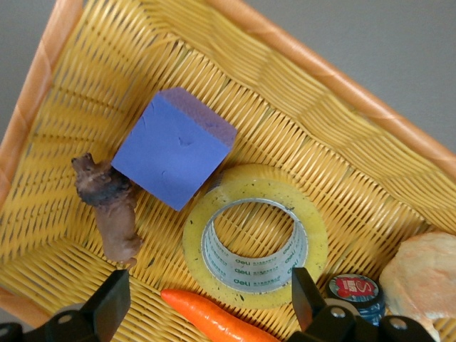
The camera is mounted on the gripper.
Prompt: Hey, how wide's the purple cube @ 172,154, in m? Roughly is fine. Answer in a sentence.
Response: The true width of the purple cube @ 172,154 is 0.06 m.

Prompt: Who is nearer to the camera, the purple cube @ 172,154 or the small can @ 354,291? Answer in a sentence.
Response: The nearer to the camera, of the purple cube @ 172,154 and the small can @ 354,291, is the purple cube.

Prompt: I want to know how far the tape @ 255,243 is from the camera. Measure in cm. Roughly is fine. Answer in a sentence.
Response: The estimated depth of the tape @ 255,243 from the camera is 25 cm.

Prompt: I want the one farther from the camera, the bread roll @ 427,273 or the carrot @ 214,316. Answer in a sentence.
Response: Of the bread roll @ 427,273 and the carrot @ 214,316, the camera is farther from the carrot.

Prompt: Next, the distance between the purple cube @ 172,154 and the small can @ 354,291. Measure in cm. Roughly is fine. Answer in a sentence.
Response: As the crow flies, the purple cube @ 172,154 to the small can @ 354,291 is 19 cm.

